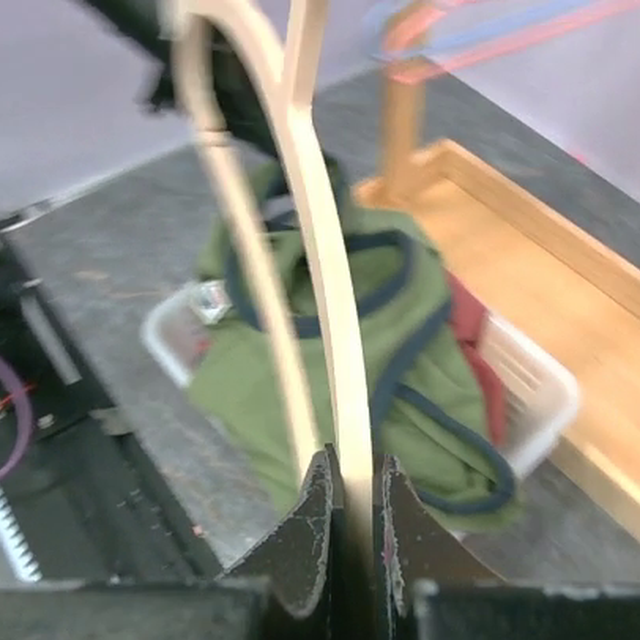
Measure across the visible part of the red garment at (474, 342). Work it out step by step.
Physical span ~ 15.2 cm
Edges: (460, 283), (498, 444)
Apparent span = sqrt((498 - 460)**2 + (444 - 283)**2) = 165 px
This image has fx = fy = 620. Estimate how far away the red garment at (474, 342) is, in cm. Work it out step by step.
Depth = focal length * physical span / apparent span = 620 * 15.2 / 165 = 57.1 cm
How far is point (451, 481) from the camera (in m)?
0.48
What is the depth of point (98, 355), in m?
0.68
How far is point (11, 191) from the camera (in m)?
0.84
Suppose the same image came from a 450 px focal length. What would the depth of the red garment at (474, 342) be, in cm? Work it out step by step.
Depth = focal length * physical span / apparent span = 450 * 15.2 / 165 = 41.5 cm
